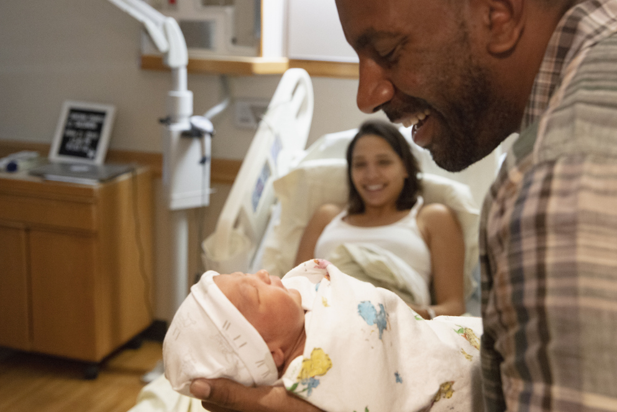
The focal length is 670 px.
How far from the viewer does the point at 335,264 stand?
2010mm

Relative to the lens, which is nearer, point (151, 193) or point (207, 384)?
point (207, 384)

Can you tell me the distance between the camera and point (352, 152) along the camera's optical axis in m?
2.33

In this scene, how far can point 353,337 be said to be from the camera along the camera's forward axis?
1.02 metres

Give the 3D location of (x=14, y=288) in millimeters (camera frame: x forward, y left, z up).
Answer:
(2861, 1252, -351)

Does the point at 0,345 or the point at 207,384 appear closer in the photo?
the point at 207,384

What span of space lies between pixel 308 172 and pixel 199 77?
87 centimetres

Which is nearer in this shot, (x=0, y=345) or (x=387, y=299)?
(x=387, y=299)

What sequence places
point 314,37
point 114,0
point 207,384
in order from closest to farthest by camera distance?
point 207,384 → point 114,0 → point 314,37

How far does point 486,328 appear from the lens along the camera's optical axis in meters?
0.76

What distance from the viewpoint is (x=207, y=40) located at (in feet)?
9.40

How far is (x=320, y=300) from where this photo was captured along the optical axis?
3.56 ft

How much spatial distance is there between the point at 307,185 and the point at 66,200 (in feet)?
3.34

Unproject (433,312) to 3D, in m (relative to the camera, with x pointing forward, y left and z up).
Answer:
(1.99, -0.37, -0.31)

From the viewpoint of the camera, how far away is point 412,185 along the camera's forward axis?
7.65ft

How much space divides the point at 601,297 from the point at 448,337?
1.85 feet

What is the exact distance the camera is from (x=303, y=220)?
2.41 meters

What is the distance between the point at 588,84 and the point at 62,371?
2.77 m

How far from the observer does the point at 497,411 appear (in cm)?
79

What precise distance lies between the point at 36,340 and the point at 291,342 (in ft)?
7.04

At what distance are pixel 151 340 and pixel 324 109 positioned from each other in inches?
55.6

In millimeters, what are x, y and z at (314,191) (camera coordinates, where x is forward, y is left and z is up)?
(2434, -20, 53)

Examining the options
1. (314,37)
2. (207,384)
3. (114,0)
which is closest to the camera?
(207,384)
